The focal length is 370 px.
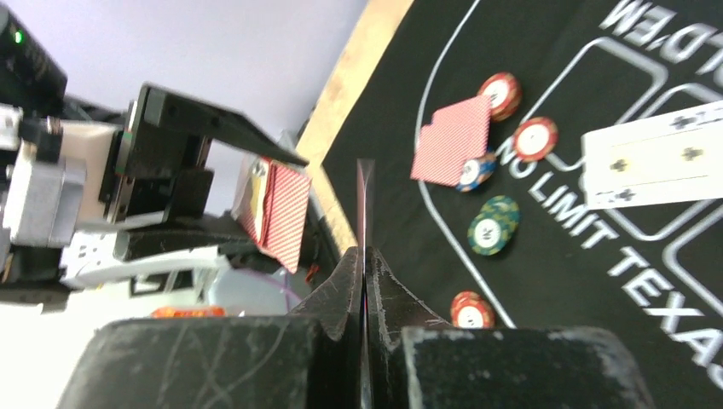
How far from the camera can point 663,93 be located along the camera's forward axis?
258mm

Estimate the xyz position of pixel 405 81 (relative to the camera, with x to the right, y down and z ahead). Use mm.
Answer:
(49, -170, 489)

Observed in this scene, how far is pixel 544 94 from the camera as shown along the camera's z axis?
0.330m

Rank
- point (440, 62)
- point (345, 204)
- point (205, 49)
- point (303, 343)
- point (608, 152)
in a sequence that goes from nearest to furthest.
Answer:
point (303, 343)
point (608, 152)
point (440, 62)
point (345, 204)
point (205, 49)

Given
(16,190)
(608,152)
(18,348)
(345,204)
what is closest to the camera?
(16,190)

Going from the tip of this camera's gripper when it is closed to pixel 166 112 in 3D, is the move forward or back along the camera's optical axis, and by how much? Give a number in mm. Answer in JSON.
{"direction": "forward", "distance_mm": 79}

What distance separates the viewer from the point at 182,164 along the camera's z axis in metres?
0.290

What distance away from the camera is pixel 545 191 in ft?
1.042

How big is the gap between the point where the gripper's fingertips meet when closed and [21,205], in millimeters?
167

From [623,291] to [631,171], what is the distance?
0.087 m

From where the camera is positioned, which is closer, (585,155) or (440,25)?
(585,155)

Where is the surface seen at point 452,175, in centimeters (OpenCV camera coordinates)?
(8.7, -3.6, 38.4)

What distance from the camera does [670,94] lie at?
25.5 centimetres

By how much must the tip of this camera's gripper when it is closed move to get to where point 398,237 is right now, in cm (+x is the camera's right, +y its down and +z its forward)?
(3.9, 0.8, 31.0)

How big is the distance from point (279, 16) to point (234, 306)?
62.6 cm

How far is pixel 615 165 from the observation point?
27.7 cm

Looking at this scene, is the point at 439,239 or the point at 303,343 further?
the point at 439,239

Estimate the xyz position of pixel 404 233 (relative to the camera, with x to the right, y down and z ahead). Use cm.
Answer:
(4.4, 2.8, 45.0)

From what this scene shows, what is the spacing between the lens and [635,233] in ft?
0.854

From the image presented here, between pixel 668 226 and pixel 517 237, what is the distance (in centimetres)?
11.1

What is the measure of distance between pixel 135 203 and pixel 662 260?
363 millimetres

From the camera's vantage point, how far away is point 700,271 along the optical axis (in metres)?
0.230

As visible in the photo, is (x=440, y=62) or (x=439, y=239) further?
(x=440, y=62)

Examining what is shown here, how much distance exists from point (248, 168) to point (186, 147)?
0.049 metres

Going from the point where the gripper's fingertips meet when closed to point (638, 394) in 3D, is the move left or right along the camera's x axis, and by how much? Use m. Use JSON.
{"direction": "right", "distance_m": 0.025}

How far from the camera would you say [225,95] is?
677mm

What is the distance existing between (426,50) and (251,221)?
31.6 centimetres
